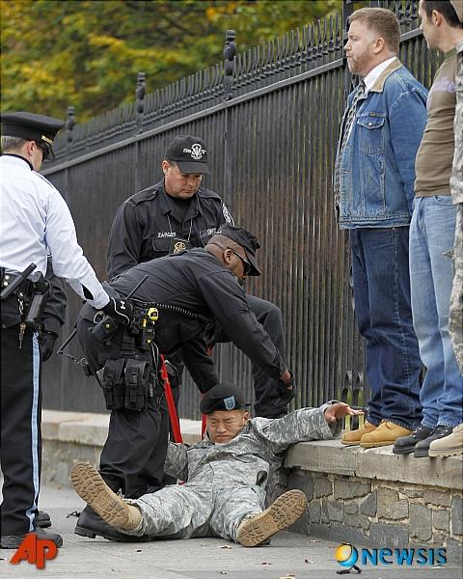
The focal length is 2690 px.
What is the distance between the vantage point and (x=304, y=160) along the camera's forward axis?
17.2 m

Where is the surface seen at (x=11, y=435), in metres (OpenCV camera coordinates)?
(-1.08, 0.72, 13.23)

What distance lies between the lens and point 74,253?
1336cm

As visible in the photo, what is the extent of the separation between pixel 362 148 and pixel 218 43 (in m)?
23.8

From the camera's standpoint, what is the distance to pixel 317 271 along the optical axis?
54.7ft

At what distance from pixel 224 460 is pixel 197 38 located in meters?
24.7

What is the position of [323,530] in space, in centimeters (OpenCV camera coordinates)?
(49, 129, 1445)

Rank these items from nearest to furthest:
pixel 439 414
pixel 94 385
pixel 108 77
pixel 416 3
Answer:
1. pixel 439 414
2. pixel 416 3
3. pixel 94 385
4. pixel 108 77

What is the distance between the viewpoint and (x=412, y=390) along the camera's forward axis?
13.5m

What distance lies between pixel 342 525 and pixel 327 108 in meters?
3.47

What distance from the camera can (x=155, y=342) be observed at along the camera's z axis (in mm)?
14742

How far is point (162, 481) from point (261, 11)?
71.5 ft

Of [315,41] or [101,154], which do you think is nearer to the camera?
[315,41]

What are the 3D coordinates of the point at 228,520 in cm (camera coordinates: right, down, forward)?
(-2, 118, 1377)

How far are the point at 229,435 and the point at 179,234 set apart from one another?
7.30 feet

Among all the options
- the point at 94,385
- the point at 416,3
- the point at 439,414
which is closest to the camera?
the point at 439,414

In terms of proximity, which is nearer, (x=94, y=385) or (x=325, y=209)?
(x=325, y=209)

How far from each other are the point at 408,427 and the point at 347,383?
7.25 feet

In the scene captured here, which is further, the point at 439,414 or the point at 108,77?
the point at 108,77

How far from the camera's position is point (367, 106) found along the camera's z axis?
45.0ft

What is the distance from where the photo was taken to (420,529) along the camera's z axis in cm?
1242

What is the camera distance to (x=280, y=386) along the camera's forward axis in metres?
15.8

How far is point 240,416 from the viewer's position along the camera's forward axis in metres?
15.1
